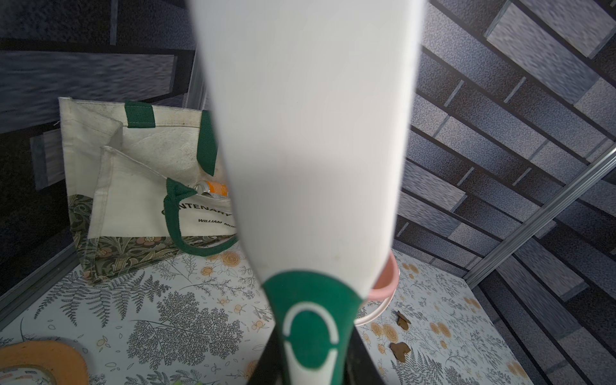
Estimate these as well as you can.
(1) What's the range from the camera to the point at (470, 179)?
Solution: roughly 743mm
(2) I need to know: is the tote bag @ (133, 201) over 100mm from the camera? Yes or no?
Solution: yes
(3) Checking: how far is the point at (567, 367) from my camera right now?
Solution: roughly 614mm
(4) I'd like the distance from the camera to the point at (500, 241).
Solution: roughly 866mm
